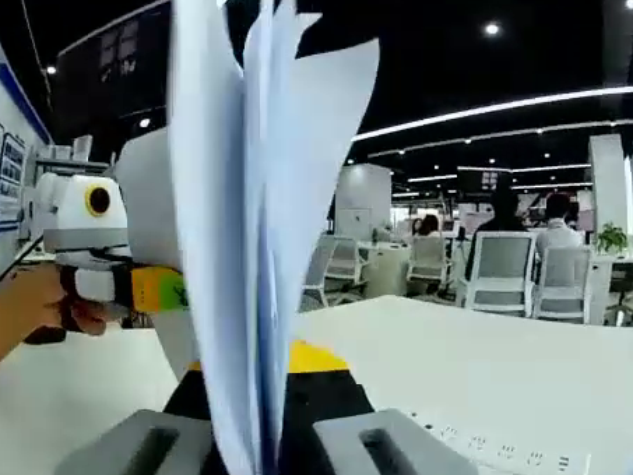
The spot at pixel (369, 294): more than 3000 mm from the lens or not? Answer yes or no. yes
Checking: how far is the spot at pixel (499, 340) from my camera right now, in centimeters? Somewhere near 54.5 cm.
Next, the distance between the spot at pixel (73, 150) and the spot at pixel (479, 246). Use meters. I'd say 5.429 m.
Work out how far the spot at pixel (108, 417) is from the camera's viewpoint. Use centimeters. Close to 23.4 cm.
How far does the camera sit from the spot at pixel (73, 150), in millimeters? Depth: 3395 mm.
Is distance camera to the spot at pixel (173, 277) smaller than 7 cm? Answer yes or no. no
